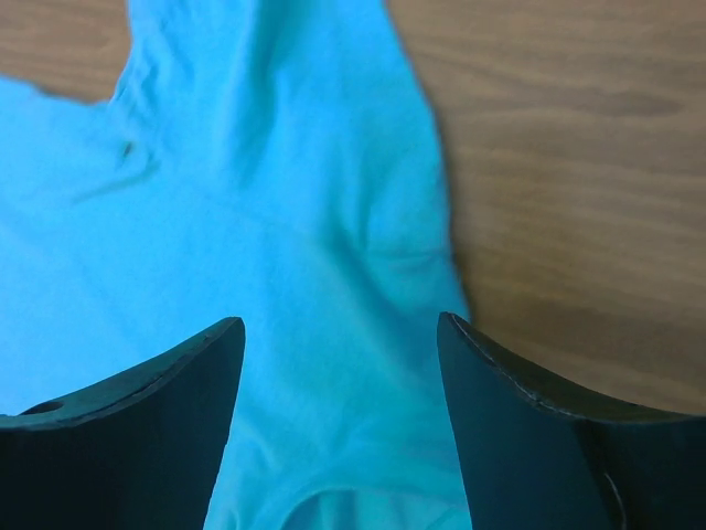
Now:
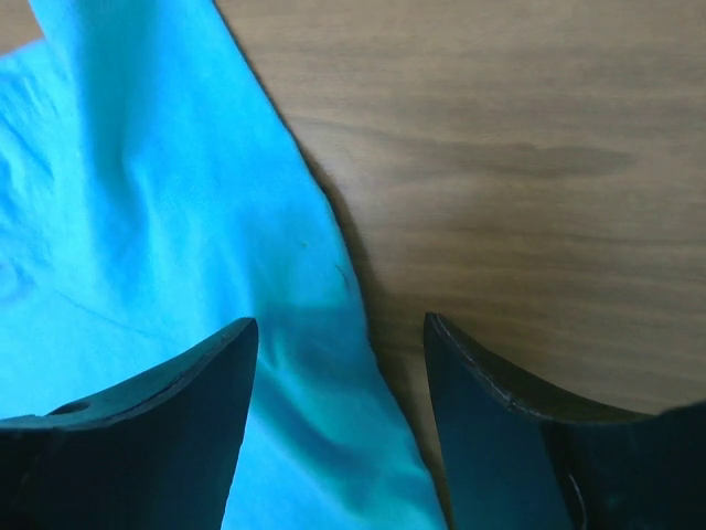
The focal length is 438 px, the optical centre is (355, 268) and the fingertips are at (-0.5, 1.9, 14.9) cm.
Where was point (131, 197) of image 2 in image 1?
[268, 98]
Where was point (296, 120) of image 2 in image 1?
[416, 53]
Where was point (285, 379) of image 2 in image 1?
[370, 259]
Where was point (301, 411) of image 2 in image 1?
[382, 287]
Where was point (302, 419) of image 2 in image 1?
[380, 292]
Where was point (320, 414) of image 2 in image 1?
[396, 290]
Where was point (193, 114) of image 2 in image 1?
[332, 38]
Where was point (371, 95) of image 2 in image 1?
[480, 40]
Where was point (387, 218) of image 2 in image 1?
[477, 137]
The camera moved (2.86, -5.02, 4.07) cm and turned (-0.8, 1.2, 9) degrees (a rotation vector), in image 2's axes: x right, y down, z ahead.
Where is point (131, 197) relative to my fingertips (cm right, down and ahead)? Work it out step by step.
Same point in image 1: (268, 98)
Lens distortion: small
Corrected for the turn = (268, 98) rotated by (0.8, -1.2, -9) degrees = (232, 107)
Parallax in x = 232 - 131 = 101 px
Pixels from centre = 232 - 355 = -123 px
Depth = (focal length * move right - pixels from centre * move ahead) / parallax = (438 * 2.86 - (-123) * 4.07) / 101 = (1252.68 - (-500.61)) / 101 = 1753.29 / 101 = 17.4 cm
Right of the camera = (x - centre x) * depth / focal length = (131 - 355) * 17.4 / 438 = -8.9 cm
Down from the camera = (y - centre y) * depth / focal length = (197 - 268) * 17.4 / 438 = -2.8 cm
Offset = (right, down, depth) - fingertips = (-8.9, -2.8, 17.4) - (-0.5, 1.9, 14.9) = (-8.4, -4.7, 2.5) cm
Would the fingertips close on that exact spot? no
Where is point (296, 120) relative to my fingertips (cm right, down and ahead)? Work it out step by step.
Same point in image 1: (416, 53)
Lens distortion: small
Corrected for the turn = (416, 53) rotated by (0.8, -1.2, -9) degrees = (372, 40)
Parallax in y = 40 - 120 = -80 px
Pixels from centre = 40 - 268 = -228 px
Depth = (focal length * move down - pixels from centre * move ahead) / parallax = (438 * (-5.02) - (-228) * 4.07) / (-80) = (-2198.76 - (-927.96)) / (-80) = -1270.8 / (-80) = 15.9 cm
Right of the camera = (x - centre x) * depth / focal length = (296 - 355) * 15.9 / 438 = -2.1 cm
Down from the camera = (y - centre y) * depth / focal length = (120 - 268) * 15.9 / 438 = -5.4 cm
Offset = (right, down, depth) - fingertips = (-2.1, -5.4, 15.9) - (-0.5, 1.9, 14.9) = (-1.6, -7.3, 1.0) cm
Would the fingertips close on that exact spot? no
